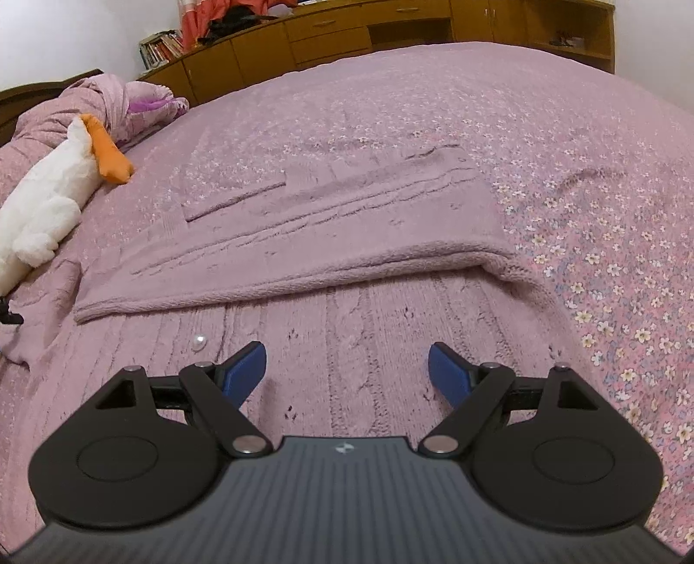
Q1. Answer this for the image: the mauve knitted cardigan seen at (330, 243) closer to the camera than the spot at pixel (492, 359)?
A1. no

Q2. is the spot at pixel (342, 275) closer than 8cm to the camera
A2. no

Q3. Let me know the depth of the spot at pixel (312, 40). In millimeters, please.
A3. It's 1793mm away.

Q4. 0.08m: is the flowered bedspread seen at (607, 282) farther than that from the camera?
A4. yes

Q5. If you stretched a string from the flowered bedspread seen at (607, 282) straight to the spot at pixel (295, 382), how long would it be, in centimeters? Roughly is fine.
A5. Just about 21cm.

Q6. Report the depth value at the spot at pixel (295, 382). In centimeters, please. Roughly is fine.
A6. The spot at pixel (295, 382) sits about 17cm away.

